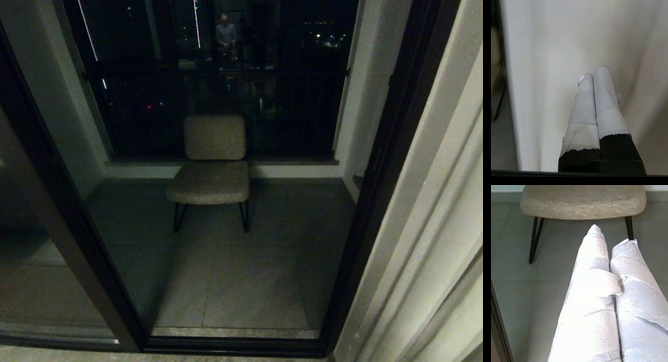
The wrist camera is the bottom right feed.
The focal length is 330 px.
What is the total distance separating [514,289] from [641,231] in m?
0.86

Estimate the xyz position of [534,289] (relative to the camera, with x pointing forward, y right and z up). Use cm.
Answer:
(172.5, -23.2, -9.0)

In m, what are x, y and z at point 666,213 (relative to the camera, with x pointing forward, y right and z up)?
(2.169, 0.572, 0.390)

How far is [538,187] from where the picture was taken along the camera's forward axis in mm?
1711

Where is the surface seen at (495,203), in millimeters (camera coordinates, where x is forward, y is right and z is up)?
(2324, -589, 485)

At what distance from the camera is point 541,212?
1626 millimetres

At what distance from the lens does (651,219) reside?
7.002 feet

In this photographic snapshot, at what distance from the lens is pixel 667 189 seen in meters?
2.29

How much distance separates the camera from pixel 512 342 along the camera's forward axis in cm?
149.0

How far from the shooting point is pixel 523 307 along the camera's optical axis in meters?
1.65

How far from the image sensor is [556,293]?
1698mm

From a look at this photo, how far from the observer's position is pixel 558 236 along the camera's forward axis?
6.690 ft

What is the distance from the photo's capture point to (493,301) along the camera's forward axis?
90.4 cm
